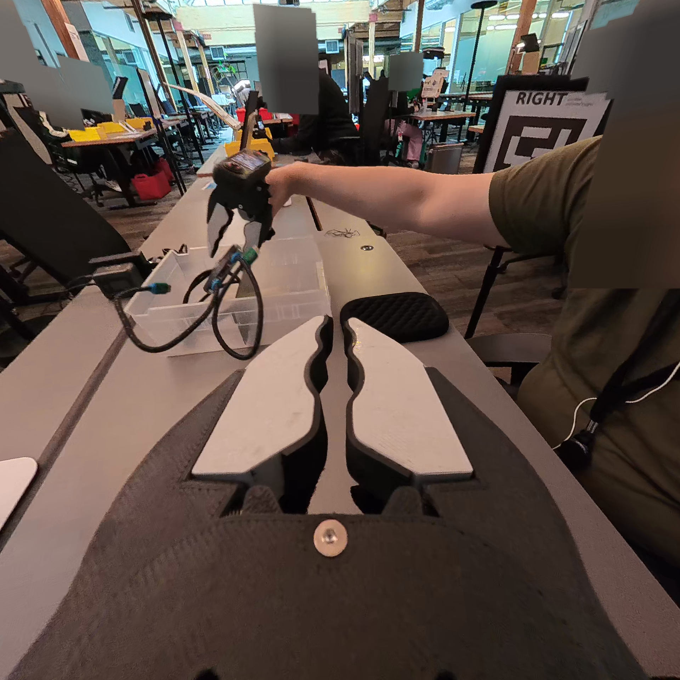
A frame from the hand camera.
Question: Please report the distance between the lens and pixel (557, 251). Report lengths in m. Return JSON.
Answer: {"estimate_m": 0.367}

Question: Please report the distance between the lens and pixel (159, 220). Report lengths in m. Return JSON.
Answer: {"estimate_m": 3.264}

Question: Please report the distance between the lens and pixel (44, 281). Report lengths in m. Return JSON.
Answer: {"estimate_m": 2.261}

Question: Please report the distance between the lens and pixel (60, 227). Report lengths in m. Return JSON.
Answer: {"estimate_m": 0.834}

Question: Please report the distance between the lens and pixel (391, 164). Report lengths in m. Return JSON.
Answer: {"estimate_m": 4.338}

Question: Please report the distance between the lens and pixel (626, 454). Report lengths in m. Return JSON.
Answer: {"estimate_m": 0.326}

